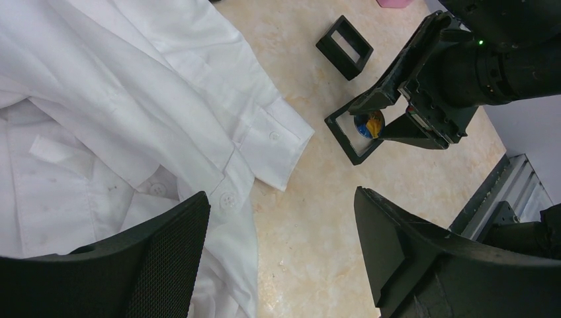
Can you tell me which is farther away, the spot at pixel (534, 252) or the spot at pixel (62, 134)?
the spot at pixel (534, 252)
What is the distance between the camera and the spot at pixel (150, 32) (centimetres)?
about 25.5 centimetres
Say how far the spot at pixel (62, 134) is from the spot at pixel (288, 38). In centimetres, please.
about 26.7 centimetres
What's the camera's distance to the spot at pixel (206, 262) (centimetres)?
about 20.7 centimetres
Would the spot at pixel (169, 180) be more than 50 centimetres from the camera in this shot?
no
